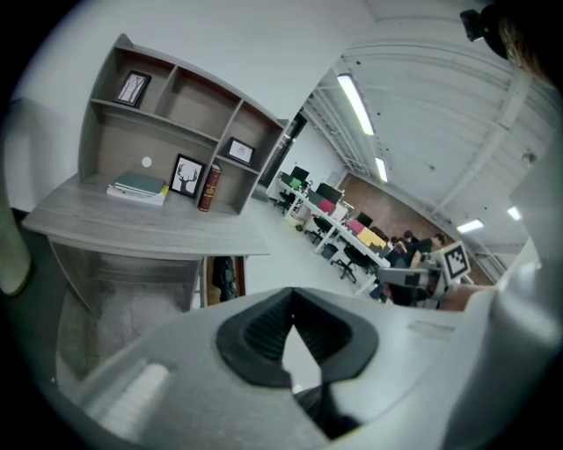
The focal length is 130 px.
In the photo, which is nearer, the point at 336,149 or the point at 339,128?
the point at 339,128

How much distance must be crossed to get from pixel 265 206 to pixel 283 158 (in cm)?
162.2

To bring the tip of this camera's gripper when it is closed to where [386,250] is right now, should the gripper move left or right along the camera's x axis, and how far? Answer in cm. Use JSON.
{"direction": "right", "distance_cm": 171.2}

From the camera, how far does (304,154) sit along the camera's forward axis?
416.5 cm

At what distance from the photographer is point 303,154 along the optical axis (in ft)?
13.565

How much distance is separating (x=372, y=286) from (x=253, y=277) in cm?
312.0

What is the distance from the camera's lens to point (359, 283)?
2770mm

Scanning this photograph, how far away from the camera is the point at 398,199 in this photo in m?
4.283

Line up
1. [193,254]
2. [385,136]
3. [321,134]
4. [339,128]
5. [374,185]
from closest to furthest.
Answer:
[193,254] → [385,136] → [339,128] → [321,134] → [374,185]

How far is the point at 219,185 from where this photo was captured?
74.3cm

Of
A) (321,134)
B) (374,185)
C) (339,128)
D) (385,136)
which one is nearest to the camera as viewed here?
(385,136)

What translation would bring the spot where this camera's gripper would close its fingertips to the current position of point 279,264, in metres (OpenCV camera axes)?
(-0.100, 0.543, 1.772)

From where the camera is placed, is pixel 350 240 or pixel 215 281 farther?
pixel 350 240

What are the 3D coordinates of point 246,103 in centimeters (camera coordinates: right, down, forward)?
(-17.8, -55.0, 46.9)

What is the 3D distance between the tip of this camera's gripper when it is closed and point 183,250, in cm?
44.3

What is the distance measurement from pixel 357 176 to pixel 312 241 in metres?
4.290

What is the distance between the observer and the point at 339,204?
9.067ft

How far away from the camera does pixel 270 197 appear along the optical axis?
14.001 ft

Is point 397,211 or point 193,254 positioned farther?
point 397,211

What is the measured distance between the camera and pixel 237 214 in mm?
796

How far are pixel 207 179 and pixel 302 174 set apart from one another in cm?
327.3

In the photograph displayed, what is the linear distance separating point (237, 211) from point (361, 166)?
5.867 meters

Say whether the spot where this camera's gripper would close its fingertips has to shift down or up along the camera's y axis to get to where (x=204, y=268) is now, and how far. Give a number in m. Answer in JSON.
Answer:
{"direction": "down", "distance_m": 0.127}

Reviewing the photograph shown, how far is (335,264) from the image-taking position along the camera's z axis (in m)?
2.920

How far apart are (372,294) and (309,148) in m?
4.610

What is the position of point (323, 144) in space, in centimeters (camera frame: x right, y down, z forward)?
(135.8, -285.6, 429.0)

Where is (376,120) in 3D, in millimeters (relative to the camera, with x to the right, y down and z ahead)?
(1841, -2077, 1957)
